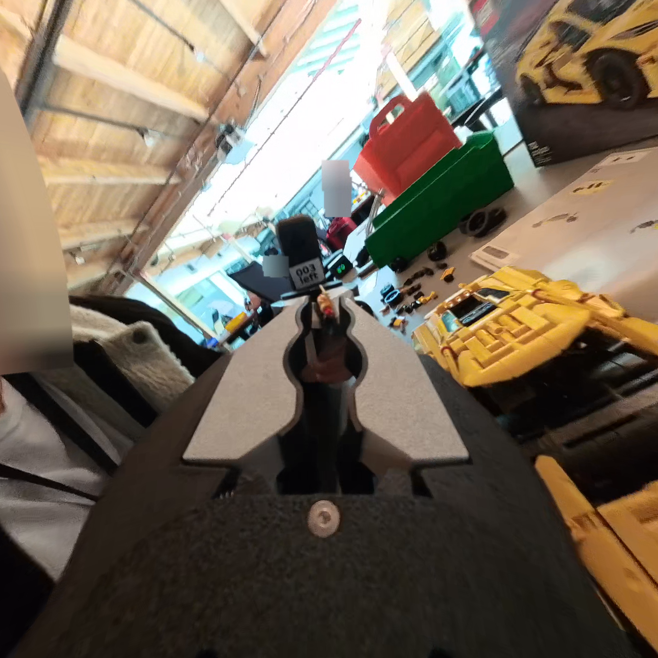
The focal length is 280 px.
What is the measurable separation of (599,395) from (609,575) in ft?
0.24

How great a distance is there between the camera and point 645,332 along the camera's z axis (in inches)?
5.34

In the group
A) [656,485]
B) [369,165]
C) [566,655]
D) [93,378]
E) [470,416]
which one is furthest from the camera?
[369,165]

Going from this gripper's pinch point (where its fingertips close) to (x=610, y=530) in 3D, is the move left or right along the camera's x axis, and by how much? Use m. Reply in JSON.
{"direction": "right", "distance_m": 0.101}

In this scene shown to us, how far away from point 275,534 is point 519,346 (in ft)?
0.51

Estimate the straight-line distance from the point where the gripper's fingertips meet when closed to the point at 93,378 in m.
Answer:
0.31

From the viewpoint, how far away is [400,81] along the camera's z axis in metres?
4.89

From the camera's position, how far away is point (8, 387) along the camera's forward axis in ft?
0.86

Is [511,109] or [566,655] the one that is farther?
[511,109]

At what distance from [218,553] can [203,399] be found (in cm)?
4.1

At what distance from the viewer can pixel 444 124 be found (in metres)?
0.96

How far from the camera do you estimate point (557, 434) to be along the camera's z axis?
0.13 metres

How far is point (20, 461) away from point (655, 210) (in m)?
0.58

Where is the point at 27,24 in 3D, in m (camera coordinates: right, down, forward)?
(-2.193, -2.215, 2.011)

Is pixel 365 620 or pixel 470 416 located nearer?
pixel 365 620

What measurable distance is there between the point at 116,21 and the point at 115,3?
137 mm

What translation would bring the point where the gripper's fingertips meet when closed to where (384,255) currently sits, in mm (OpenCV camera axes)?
(123, -145, 452)

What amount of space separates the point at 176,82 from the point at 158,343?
4.95 metres

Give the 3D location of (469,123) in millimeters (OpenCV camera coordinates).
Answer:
(403, -590, 792)

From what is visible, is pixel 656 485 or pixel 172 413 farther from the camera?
pixel 656 485

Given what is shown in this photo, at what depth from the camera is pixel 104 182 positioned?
11.803 ft

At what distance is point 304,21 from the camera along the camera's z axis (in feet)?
13.04

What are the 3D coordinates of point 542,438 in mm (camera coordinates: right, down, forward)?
(102, 53, 133)

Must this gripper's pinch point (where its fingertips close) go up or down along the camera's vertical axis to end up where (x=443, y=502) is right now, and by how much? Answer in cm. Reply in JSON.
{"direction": "down", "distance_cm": 5.0}

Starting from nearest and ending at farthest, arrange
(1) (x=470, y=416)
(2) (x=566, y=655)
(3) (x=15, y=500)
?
(2) (x=566, y=655)
(1) (x=470, y=416)
(3) (x=15, y=500)

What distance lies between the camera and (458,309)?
0.837 feet

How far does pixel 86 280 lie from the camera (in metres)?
4.82
